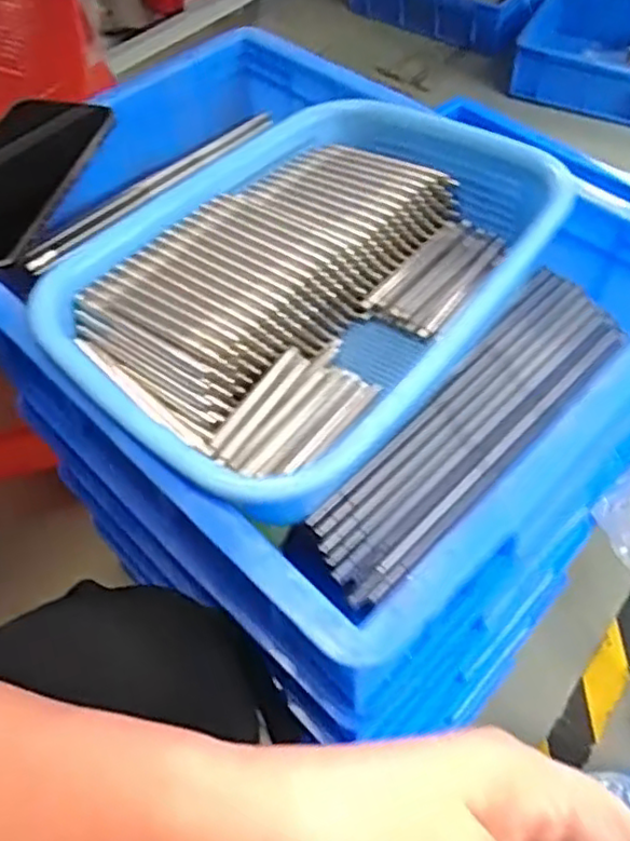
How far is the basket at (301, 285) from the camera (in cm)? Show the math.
Endpoints: (478, 128), (154, 456)
Physical size: about 27.3 cm
Size in the image = sqrt((478 - 154)^2 + (456 - 128)^2) = 461 px
Focal length: about 710 px
Distance from the camera = focal length * physical size / size in the image = 710 * 27.3 / 461 = 42.0 cm
